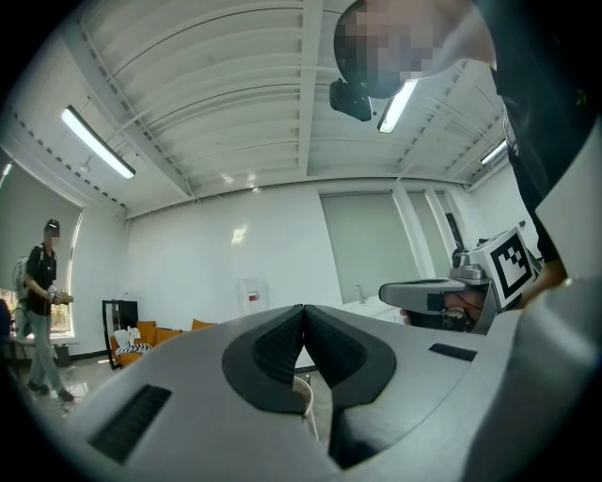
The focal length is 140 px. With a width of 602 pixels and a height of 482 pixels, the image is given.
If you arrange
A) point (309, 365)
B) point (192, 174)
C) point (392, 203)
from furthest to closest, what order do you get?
point (392, 203) → point (192, 174) → point (309, 365)

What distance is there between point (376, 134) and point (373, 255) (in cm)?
185.9

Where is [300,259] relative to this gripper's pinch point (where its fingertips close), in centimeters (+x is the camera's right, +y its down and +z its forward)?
(-2.2, 24.6, 180.3)

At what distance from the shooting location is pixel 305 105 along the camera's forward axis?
1136mm

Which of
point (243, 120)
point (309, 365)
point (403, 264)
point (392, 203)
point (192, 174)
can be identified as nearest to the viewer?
point (243, 120)

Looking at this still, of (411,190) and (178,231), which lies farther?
(411,190)

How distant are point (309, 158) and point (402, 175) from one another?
1863mm

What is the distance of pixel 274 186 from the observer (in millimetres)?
2272

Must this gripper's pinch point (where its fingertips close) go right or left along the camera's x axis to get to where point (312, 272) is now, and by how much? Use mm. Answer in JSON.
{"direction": "right", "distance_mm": 142}

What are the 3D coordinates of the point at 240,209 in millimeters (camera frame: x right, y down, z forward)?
(-969, -443, 2124)

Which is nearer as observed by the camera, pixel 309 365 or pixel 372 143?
pixel 309 365

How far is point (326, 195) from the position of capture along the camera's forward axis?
7.975ft

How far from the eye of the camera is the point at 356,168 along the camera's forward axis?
2.232 meters

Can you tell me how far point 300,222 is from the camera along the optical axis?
2.080 m

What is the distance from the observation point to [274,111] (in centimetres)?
125.2

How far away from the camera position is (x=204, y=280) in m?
1.764

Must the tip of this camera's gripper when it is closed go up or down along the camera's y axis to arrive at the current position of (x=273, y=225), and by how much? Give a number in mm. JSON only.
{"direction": "up", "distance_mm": 229}

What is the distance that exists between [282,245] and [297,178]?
108.4cm

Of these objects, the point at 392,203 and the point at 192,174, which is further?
the point at 392,203

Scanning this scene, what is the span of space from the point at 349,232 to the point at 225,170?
2204 mm

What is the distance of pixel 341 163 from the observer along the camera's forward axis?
2172mm

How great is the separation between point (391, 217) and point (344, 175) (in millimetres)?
1188

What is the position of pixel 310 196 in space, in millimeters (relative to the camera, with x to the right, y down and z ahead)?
(150, -664, 2231)

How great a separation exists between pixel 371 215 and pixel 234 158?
2388mm

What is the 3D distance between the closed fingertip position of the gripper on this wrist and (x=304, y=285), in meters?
1.793

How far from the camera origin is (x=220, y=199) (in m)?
2.178

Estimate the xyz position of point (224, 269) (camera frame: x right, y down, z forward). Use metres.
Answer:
(-1.083, 0.454, 1.825)
